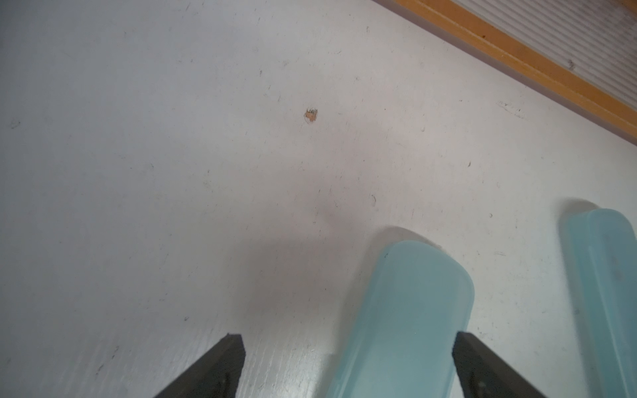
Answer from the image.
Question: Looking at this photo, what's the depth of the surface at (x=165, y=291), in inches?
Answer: About 5.1 inches.

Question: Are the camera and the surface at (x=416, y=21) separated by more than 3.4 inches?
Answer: Yes.

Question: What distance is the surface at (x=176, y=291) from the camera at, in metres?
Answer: About 0.131 metres.

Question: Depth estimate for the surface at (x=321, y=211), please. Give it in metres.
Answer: About 0.162 metres.

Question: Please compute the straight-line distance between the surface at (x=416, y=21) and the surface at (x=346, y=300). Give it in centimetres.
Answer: About 24.6 centimetres.

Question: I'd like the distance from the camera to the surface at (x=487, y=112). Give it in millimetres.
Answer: About 221 millimetres.

